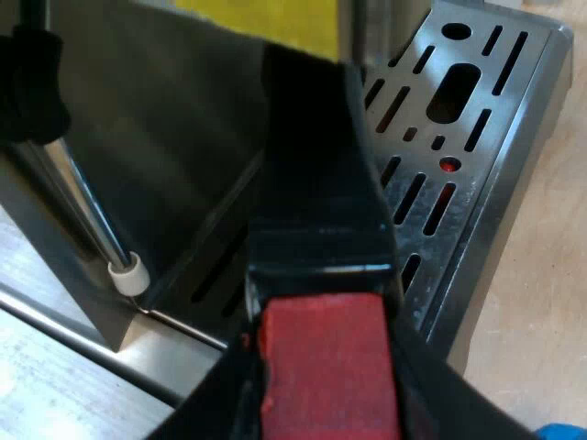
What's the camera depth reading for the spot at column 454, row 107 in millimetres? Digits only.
326
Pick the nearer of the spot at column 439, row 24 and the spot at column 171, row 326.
spot at column 171, row 326
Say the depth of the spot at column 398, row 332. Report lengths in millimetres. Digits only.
103
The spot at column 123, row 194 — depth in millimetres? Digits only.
203
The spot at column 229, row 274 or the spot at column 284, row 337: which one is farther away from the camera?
spot at column 229, row 274
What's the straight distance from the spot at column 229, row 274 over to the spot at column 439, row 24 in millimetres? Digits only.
227
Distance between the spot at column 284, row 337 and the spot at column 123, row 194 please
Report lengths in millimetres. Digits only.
135
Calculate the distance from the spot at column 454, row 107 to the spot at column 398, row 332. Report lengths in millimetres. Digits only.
251
